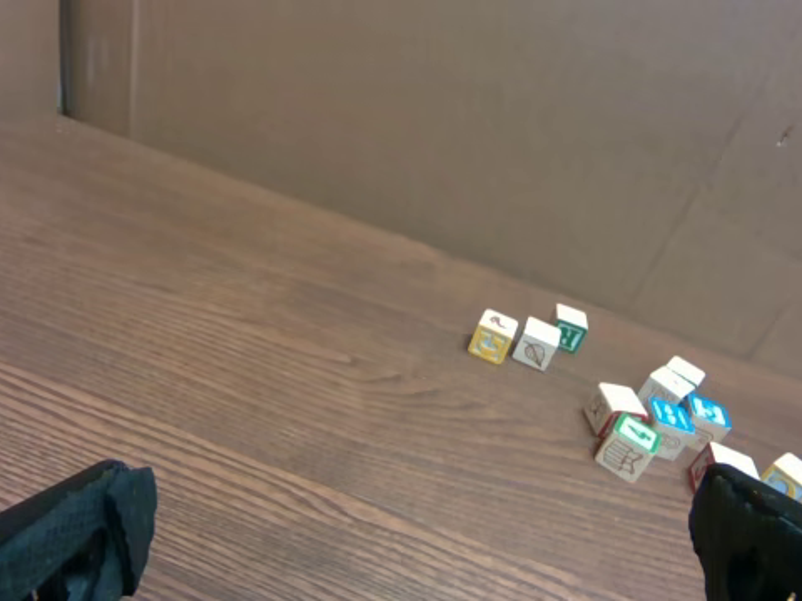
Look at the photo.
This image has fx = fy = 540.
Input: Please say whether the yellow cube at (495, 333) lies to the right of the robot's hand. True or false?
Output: True.
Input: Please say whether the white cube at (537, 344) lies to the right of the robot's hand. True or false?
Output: True.
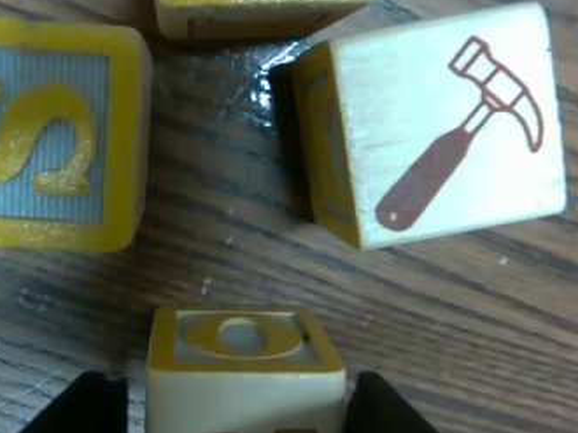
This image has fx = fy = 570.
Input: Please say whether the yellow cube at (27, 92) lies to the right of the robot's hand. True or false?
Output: False.
